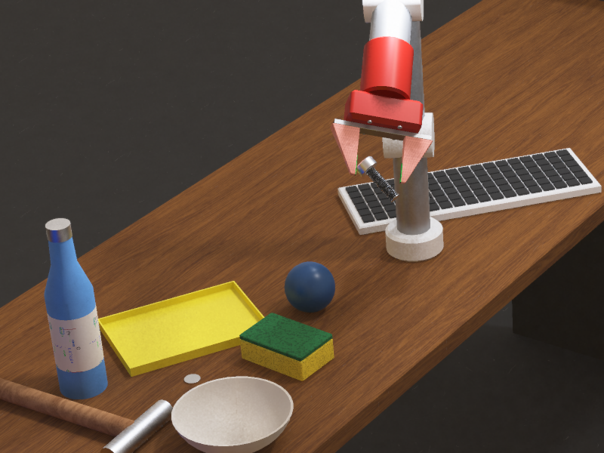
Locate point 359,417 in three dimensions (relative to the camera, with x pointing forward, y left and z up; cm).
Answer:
(221.0, -6.8, -22.9)

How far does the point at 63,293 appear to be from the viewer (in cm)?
221.0

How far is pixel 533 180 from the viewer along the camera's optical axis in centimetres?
265.9

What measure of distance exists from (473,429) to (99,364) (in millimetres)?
1344

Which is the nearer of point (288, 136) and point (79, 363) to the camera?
point (79, 363)

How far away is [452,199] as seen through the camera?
262.7cm

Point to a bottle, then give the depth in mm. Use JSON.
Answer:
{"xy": [72, 318], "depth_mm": 2222}

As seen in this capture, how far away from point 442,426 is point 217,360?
4.028 ft

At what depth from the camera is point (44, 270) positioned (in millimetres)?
4137

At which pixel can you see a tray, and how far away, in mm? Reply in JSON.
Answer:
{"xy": [180, 328], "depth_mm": 2403}

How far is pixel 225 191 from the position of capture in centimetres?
274.2

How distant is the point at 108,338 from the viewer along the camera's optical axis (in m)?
2.385

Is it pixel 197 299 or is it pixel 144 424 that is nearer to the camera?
pixel 144 424

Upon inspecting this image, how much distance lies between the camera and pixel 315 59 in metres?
5.064

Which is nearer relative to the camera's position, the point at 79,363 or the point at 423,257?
the point at 79,363

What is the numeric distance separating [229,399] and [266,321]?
154 millimetres

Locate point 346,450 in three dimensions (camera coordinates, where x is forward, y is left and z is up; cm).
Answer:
(344.1, -8.3, -41.8)

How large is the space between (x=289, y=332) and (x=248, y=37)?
3010 millimetres

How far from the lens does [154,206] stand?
14.335ft
